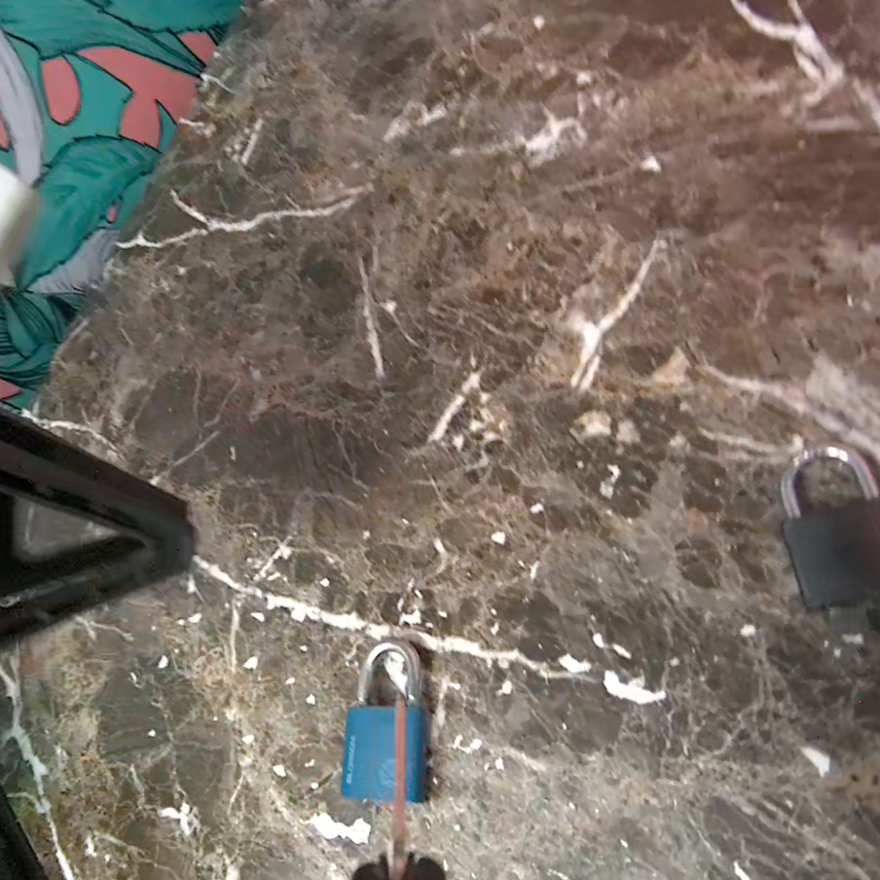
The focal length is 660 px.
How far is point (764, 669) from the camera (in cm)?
21.6
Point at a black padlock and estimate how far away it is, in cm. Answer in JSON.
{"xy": [848, 546], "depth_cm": 20.4}
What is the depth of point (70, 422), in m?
0.527
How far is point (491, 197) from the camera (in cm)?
34.9
